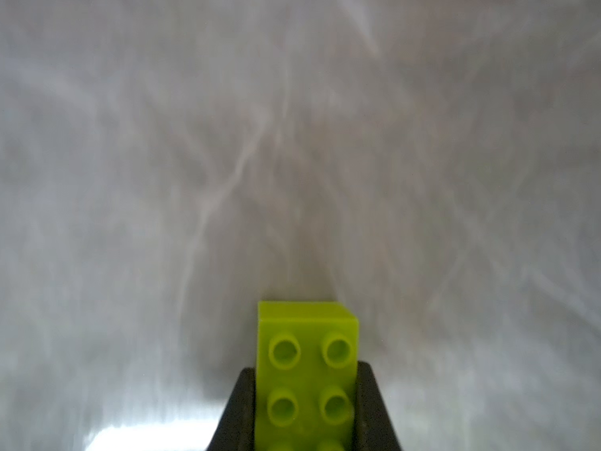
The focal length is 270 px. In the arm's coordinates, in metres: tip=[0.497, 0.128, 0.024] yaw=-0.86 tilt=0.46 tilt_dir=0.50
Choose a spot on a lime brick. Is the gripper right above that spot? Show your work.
Lime brick: at (307, 358)
Spot straight below the gripper: (285, 385)
Offset right in the image ≈ 0.005 m
Offset up in the image ≈ 0.017 m
Image right, in the arm's axes = (cos(yaw), sin(yaw)) = (cos(-0.86), sin(-0.86)) = (0.652, -0.758)
Image up, in the arm's axes = (-sin(yaw), cos(yaw)) = (0.758, 0.652)
Move = offset right × image right + offset up × image up = 0.005 × (0.652, -0.758) + 0.017 × (0.758, 0.652) = (0.016, 0.007) m
Goal = tip + move = (0.497, 0.128) + (0.016, 0.007) = (0.513, 0.135) m
Distance to move = √(0.016² + 0.007²) = 0.017 m
Lined up (within 0.02 m)? 0.017 < 0.02, so yes
